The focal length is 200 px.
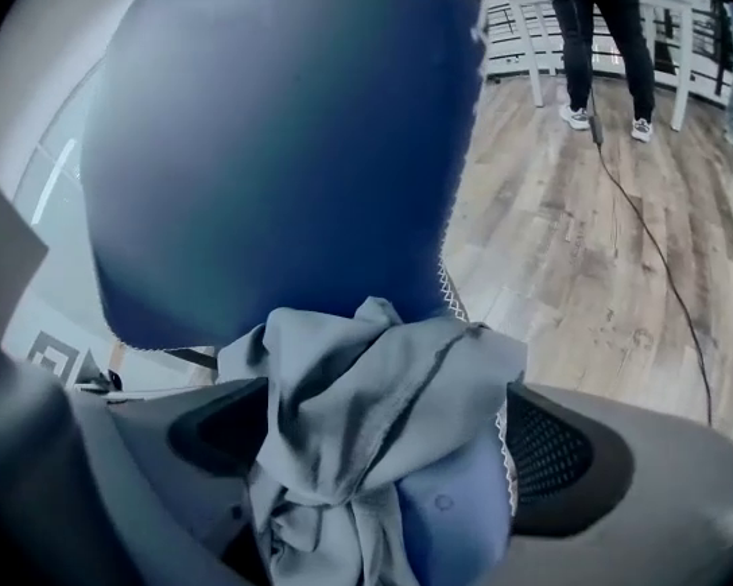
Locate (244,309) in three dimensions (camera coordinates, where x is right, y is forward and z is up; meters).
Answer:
(-0.121, 0.187, -0.017)

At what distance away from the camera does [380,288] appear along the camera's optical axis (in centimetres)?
15.1

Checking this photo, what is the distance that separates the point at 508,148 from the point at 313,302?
1.225 m

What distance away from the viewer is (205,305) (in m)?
0.188

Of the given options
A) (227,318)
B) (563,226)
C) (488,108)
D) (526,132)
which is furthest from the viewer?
(488,108)

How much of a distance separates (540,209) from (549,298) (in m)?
0.360

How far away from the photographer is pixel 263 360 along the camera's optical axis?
18.0 cm

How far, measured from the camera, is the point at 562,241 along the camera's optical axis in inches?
18.72

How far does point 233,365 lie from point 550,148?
132.8 cm

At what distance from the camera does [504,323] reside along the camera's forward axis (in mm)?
504

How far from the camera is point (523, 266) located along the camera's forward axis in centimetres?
53.2

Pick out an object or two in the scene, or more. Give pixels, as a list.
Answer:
- garment (361, 415)

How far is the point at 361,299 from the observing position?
16.1cm

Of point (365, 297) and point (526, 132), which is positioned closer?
point (365, 297)

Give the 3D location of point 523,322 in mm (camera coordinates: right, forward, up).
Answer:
(436, 474, -87)

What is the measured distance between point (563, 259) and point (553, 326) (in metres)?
0.225

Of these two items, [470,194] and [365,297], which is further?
[470,194]

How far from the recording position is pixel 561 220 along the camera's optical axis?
49.7 centimetres
